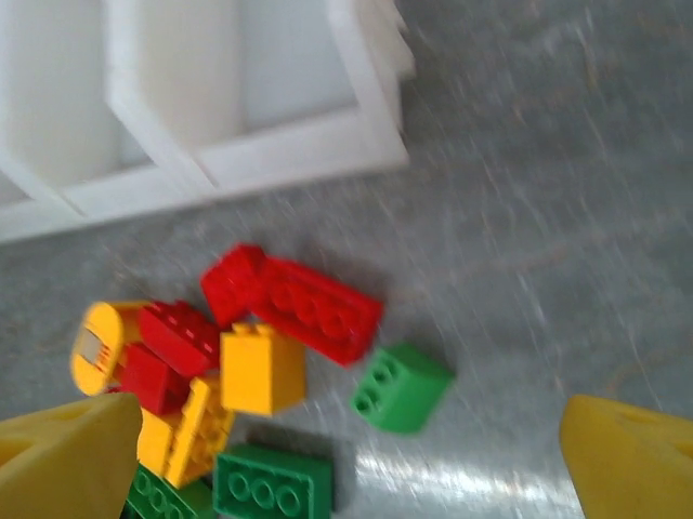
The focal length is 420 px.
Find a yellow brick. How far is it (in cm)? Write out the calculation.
Pixel: (155, 440)
Endpoints: (154, 473), (162, 416)
Span in the image = √((162 − 154)² + (473 − 416)²) = 58 px
Actual span ≈ 3.3 cm
Depth = focal length × actual span / span in the image = 420 × 3.3 / 58 = 23.9 cm
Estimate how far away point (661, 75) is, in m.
0.166
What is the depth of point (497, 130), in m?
0.193
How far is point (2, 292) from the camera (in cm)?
39.2
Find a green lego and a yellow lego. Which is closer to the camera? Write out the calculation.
Green lego: pixel (401, 389), depth ≈ 17.8 cm
Yellow lego: pixel (263, 361), depth ≈ 20.9 cm
Comparison: 17.8 < 20.9
Closer to the camera: green lego
